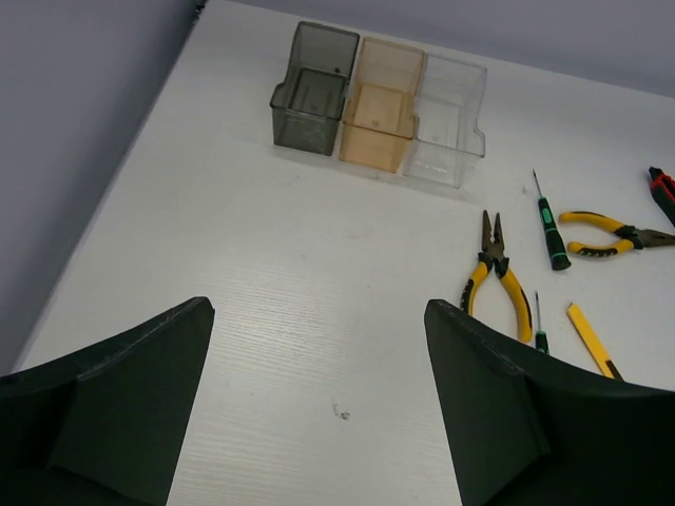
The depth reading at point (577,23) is fifty-nine centimetres.
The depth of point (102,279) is forty centimetres.
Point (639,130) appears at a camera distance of fifty-nine centimetres.
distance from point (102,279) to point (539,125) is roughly fifty-eight centimetres
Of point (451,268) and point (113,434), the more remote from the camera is point (451,268).
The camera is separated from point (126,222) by forty-three centimetres.
